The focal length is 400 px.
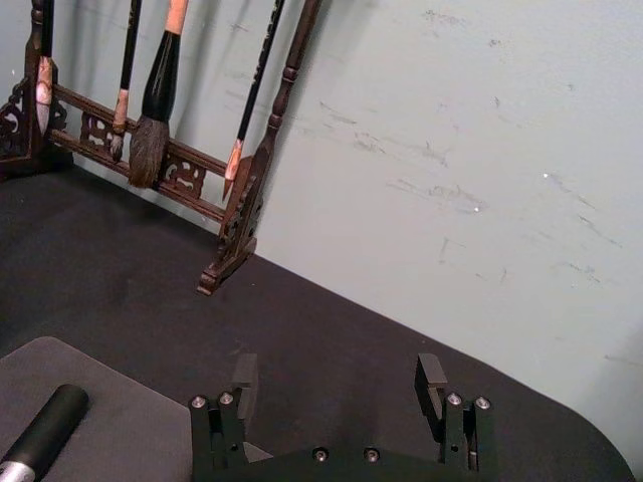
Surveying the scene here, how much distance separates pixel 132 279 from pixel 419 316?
287mm

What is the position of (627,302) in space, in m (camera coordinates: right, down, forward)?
(0.283, 0.057, 0.359)

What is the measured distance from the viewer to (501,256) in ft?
1.242

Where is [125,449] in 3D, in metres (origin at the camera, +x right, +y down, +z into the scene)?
(-0.111, 0.119, 0.223)

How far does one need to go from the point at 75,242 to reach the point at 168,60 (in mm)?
185

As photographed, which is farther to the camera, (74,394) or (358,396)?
(358,396)

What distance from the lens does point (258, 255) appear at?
0.455m

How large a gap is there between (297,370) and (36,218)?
287mm

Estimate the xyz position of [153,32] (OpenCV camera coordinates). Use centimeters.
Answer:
(-17.1, -21.6, 40.5)

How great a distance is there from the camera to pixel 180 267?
1.267 ft

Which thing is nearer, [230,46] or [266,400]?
[266,400]

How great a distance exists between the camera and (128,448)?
225mm

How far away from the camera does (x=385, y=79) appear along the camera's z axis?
0.353 meters

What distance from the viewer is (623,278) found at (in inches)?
13.91

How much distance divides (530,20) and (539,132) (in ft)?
0.285

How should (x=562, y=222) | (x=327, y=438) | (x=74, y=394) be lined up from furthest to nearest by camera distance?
(x=562, y=222) > (x=327, y=438) > (x=74, y=394)

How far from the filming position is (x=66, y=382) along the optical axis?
246 millimetres

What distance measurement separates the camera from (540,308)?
38.5cm

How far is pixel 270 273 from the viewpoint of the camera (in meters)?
0.432

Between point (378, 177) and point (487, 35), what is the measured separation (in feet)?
0.485

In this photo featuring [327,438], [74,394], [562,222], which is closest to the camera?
[74,394]

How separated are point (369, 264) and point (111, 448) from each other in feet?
0.912
